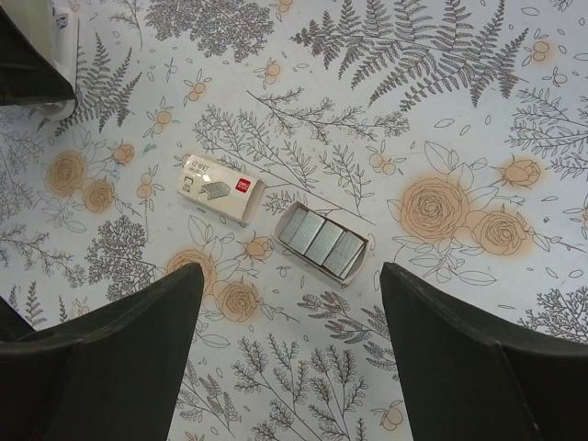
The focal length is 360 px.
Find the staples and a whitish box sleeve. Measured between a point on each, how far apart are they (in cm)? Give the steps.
Staples: pixel (322, 243), depth ≈ 22.7 cm
Whitish box sleeve: pixel (220, 187), depth ≈ 24.1 cm
Difference in the image plane ≈ 7.6 cm
Depth difference = 24.1 - 22.7 = 1.4 cm
Total distance = sqrt(difference in the image plane^2 + depth difference^2) = sqrt(7.6^2 + 1.4^2) = 7.7 cm
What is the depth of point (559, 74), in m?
0.221
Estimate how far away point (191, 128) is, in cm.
27.7
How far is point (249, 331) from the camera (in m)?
0.241
